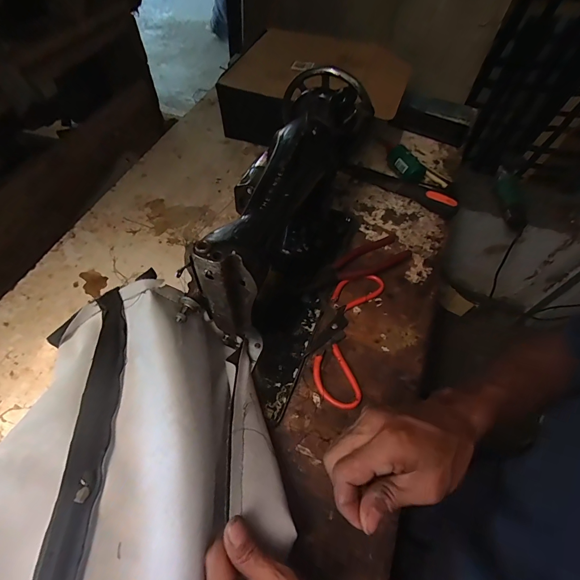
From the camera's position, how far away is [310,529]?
1.149 feet

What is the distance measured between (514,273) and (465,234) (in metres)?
0.262

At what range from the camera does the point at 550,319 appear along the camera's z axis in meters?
1.192

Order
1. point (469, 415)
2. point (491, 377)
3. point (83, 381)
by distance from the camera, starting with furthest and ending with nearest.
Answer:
point (491, 377), point (83, 381), point (469, 415)

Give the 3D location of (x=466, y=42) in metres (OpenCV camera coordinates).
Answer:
(0.474, -0.664, 0.913)

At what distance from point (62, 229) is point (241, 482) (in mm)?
639

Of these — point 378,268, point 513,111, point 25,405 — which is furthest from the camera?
point 513,111

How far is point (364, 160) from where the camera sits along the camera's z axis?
2.208 feet

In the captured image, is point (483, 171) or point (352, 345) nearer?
point (352, 345)

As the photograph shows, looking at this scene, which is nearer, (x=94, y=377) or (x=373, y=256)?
(x=94, y=377)

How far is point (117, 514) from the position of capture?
285 mm

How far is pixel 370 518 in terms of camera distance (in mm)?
255

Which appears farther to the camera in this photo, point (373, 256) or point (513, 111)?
point (513, 111)

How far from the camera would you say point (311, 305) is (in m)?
0.495

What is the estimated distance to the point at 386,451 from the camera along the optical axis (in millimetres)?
258

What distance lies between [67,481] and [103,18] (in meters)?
0.793

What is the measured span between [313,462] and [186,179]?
0.516 meters

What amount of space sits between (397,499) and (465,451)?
0.218 ft

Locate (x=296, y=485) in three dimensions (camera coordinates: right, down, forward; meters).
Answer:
(0.007, 0.215, 0.371)

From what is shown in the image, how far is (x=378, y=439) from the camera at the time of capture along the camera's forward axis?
0.264 metres

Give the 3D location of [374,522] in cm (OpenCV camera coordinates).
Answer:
(6.4, 17.6, 25.5)

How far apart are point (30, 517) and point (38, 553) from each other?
1.09 inches

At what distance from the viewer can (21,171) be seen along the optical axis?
61.3cm
